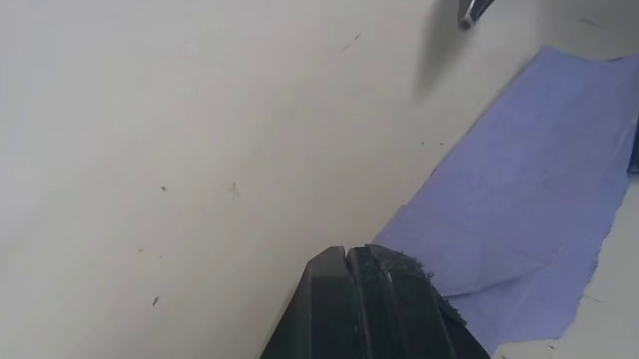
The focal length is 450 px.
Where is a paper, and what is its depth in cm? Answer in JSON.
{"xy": [509, 222], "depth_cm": 10.7}
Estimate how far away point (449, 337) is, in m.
0.07
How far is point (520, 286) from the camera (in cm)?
9.9
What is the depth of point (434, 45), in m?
0.14
